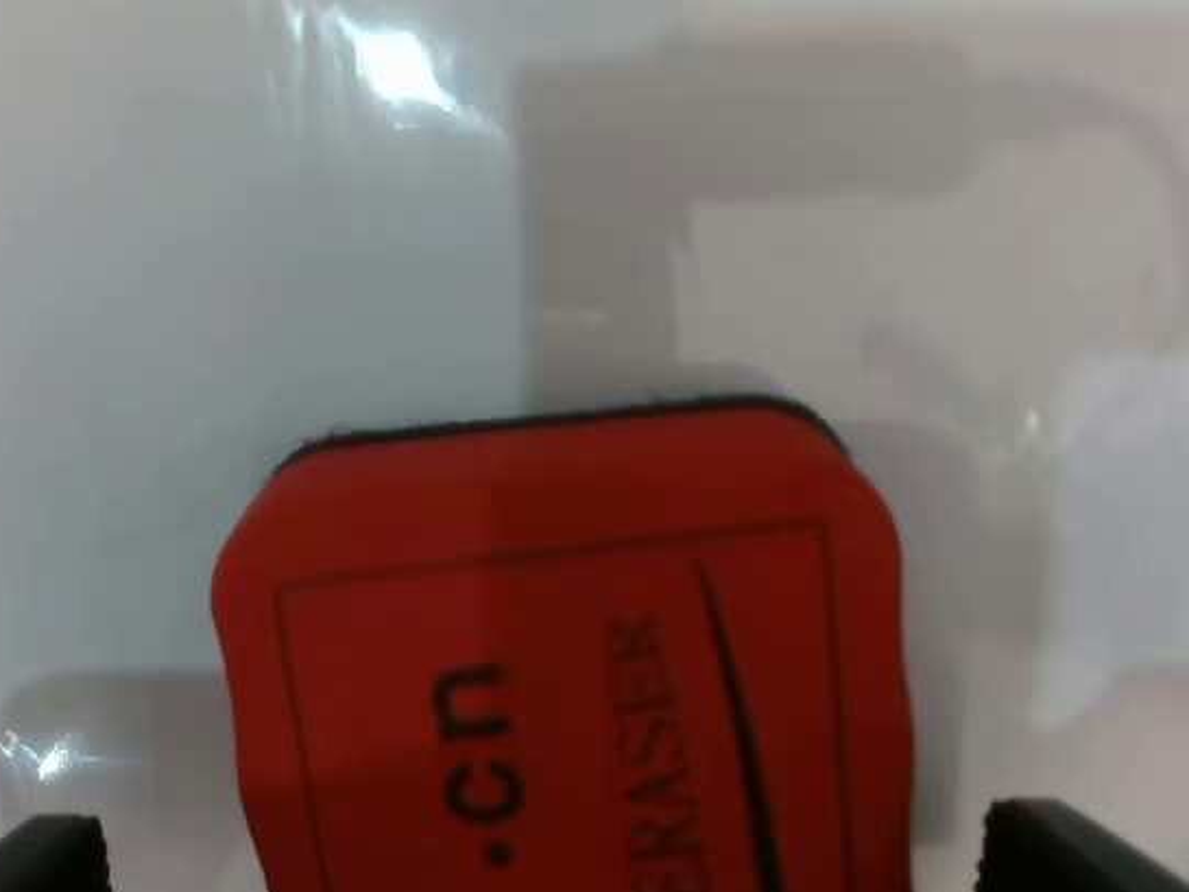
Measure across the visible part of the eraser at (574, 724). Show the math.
Physical size ~ 5.6 cm
Opposite edges: (234, 724), (910, 724)
Size in pixels = 910 - 234 = 676 px
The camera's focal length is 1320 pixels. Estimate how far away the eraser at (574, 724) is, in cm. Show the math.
Depth = focal length * physical size / size in pixels = 1320 * 5.6 / 676 = 10.9 cm
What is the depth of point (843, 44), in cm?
11.1
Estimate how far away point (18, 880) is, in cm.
9.8
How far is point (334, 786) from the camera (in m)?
0.11
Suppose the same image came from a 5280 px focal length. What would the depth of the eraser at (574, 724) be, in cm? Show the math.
Depth = focal length * physical size / size in pixels = 5280 * 5.6 / 676 = 43.7 cm
